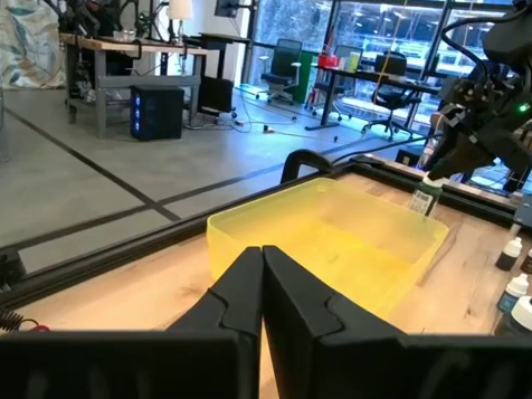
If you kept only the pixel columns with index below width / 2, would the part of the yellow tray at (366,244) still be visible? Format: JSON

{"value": "no"}

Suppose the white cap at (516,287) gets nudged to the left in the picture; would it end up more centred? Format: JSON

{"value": "yes"}

